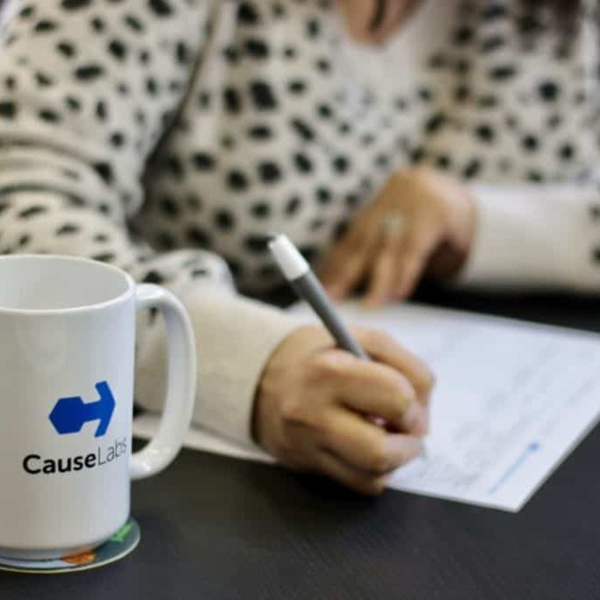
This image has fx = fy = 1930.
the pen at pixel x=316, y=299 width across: 0.9 centimetres
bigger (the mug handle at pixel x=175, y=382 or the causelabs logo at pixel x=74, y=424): the mug handle
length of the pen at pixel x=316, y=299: 12.4 centimetres
